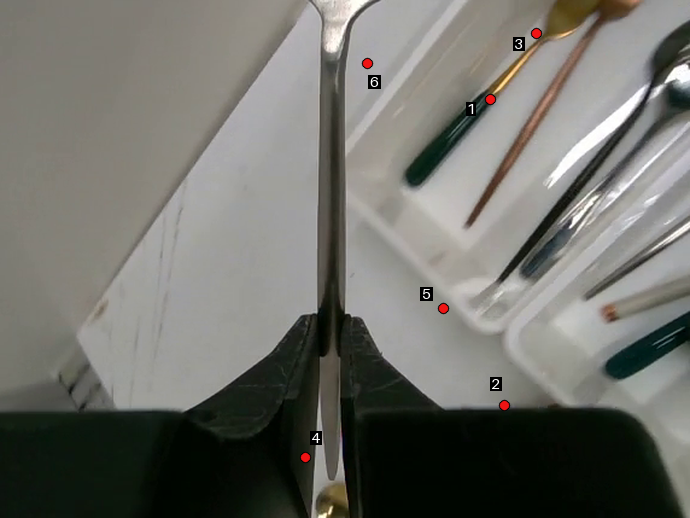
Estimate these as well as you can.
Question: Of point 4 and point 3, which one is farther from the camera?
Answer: Point 3

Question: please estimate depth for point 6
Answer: ~0.382 meters

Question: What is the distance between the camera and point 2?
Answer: ~0.333 meters

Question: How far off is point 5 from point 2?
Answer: ~0.081 meters

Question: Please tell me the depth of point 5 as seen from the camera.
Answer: ~0.354 meters

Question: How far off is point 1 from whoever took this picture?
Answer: ~0.331 meters

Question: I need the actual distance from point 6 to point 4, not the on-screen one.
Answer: ~0.351 meters

